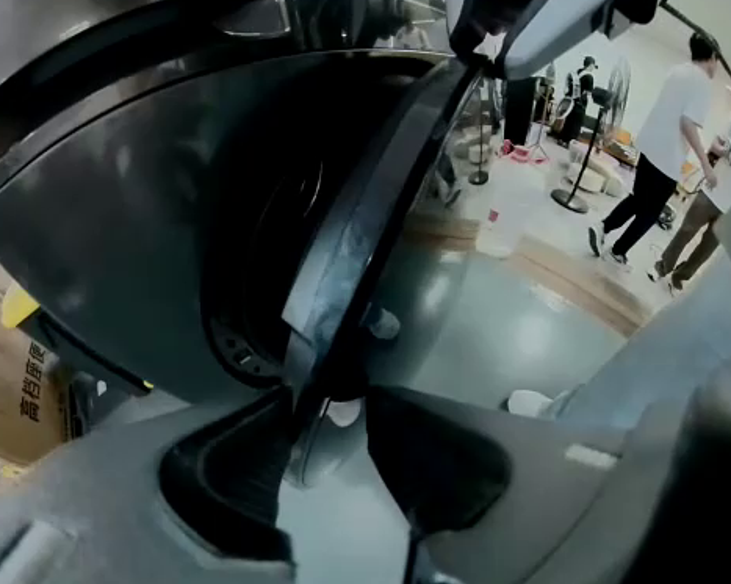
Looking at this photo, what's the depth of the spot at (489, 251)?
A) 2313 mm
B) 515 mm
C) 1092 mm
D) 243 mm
C) 1092 mm
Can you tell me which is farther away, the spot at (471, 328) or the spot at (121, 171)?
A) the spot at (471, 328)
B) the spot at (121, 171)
A) the spot at (471, 328)
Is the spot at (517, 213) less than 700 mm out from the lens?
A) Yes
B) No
B) No
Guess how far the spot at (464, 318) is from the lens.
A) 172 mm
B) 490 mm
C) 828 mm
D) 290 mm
C) 828 mm
